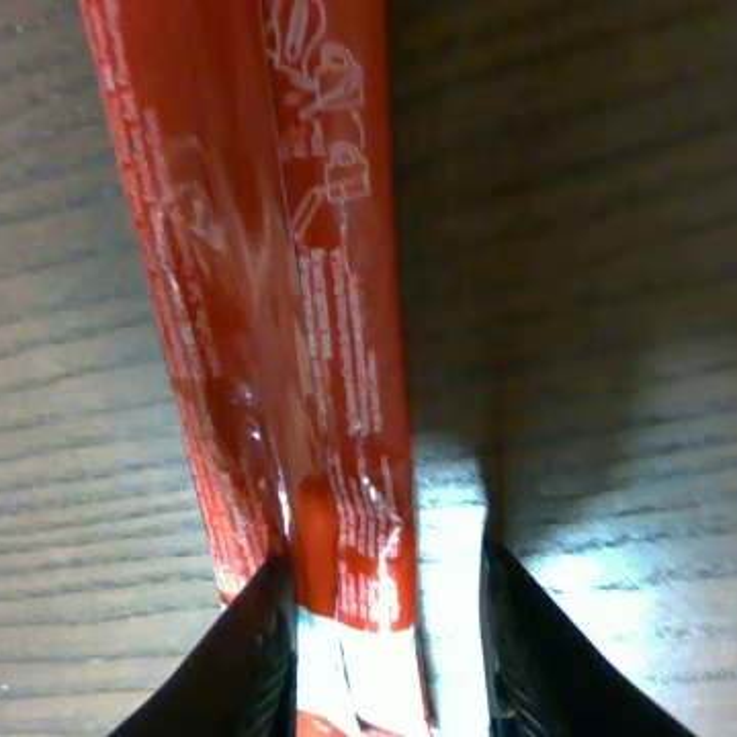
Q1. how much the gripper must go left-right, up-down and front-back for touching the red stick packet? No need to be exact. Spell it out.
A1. One centimetre to the left / seven centimetres up / one centimetre forward

